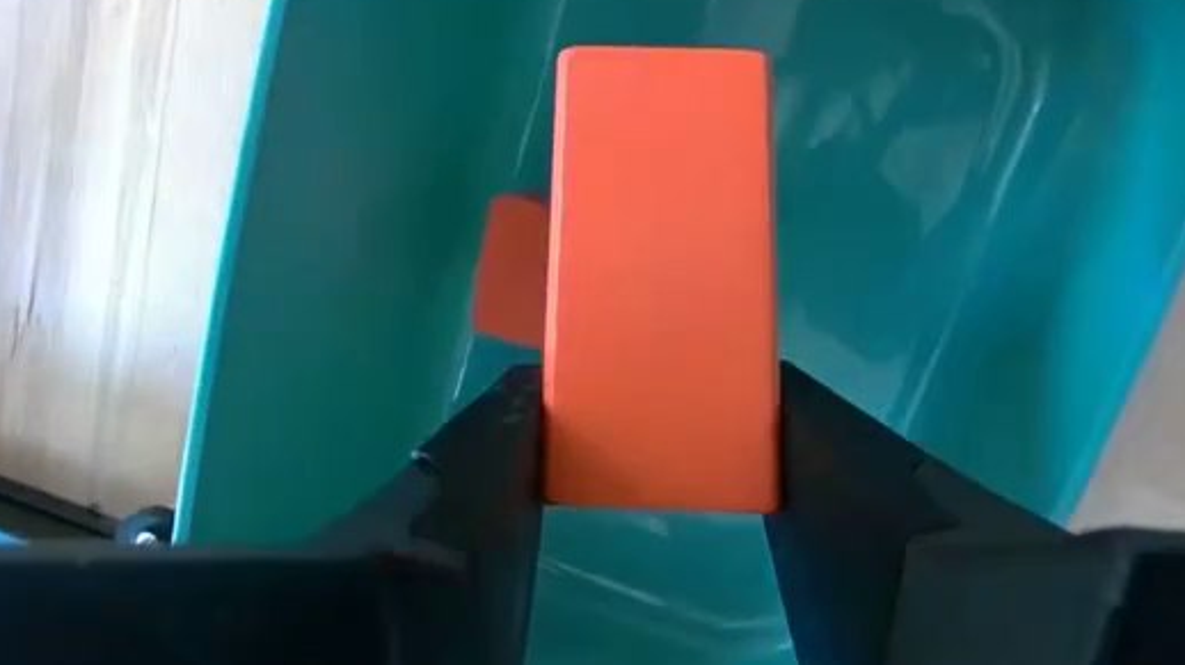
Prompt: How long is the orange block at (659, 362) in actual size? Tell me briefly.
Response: At full length, the orange block at (659, 362) measures close to 5.8 centimeters.

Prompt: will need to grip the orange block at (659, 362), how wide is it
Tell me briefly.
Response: A grasp on the orange block at (659, 362) requires a jaw opening of about 2.8 centimeters.

